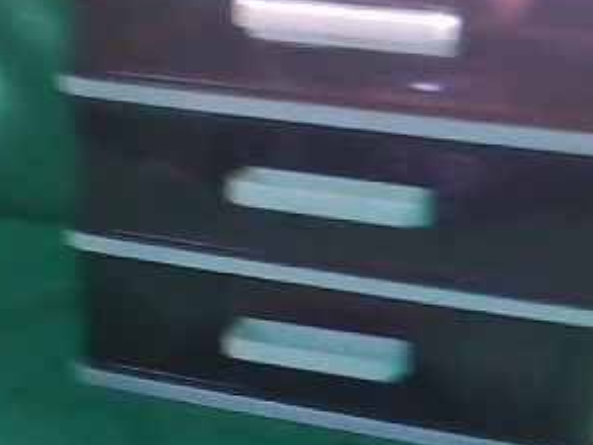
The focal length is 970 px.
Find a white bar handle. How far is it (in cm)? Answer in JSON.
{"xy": [344, 28], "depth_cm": 44.2}
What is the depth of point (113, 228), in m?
0.516
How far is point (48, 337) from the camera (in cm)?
60.2
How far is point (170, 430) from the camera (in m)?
0.521
